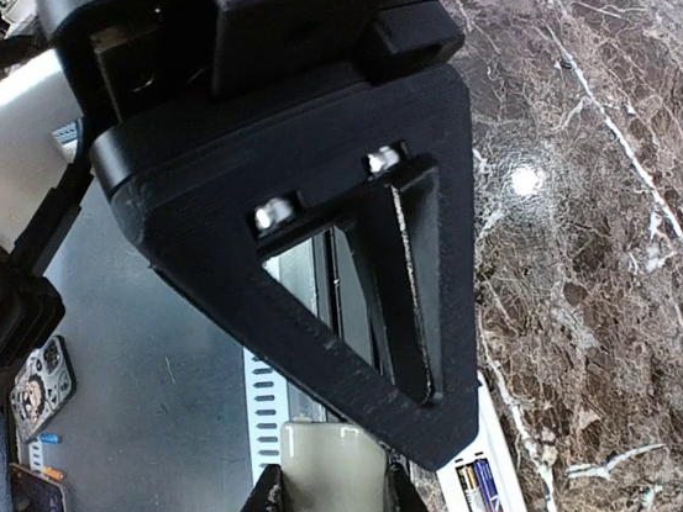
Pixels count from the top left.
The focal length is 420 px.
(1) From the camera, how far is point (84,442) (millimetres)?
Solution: 376 millimetres.
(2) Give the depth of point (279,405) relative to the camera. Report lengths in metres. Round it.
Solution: It's roughly 0.31 metres from the lens.
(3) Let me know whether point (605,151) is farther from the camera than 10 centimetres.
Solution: yes
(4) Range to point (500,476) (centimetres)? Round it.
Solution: It's 23 centimetres away.
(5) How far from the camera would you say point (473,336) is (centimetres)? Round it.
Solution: Approximately 8 centimetres.
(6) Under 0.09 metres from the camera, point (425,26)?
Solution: yes
